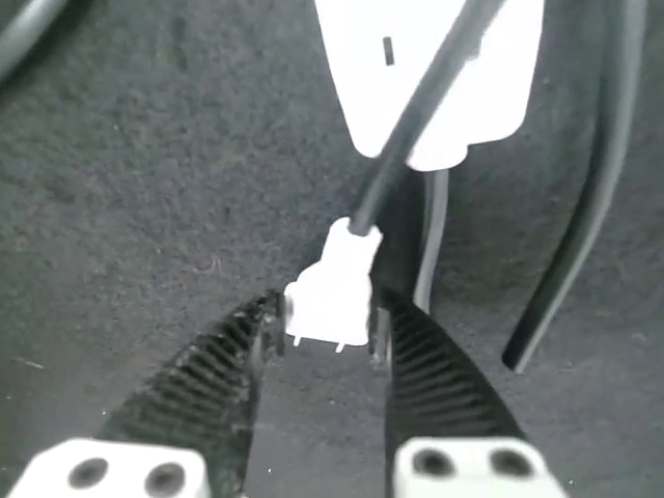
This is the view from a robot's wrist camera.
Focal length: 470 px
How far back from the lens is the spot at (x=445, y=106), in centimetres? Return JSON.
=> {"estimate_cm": 8.3}
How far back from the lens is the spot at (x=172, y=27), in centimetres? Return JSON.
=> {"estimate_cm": 8.9}
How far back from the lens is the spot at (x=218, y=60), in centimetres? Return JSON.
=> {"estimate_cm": 9.2}
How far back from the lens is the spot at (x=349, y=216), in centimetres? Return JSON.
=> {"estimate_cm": 11.1}
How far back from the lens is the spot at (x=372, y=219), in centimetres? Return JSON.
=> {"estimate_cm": 10.6}
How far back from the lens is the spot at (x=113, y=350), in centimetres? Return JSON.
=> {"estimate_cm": 15.3}
